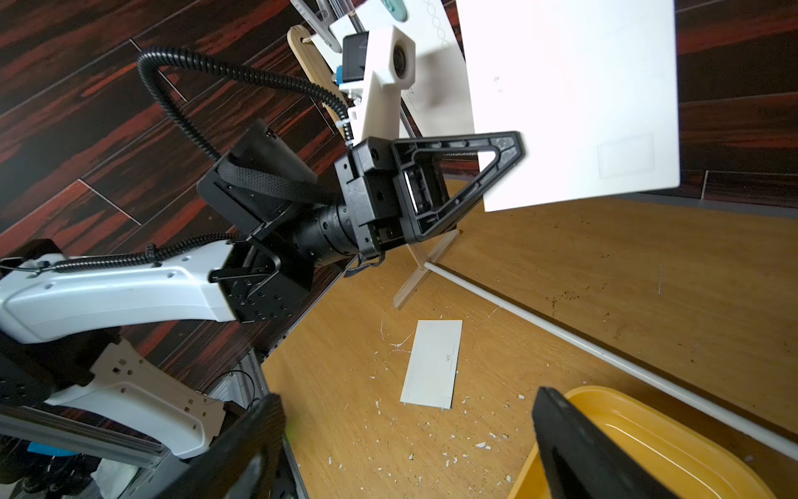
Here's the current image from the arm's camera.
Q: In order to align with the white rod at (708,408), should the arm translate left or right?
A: Right.
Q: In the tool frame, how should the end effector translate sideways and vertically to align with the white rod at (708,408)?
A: 12.5 in right / 7.2 in down.
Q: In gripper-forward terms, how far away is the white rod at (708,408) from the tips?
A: ~5.2 in.
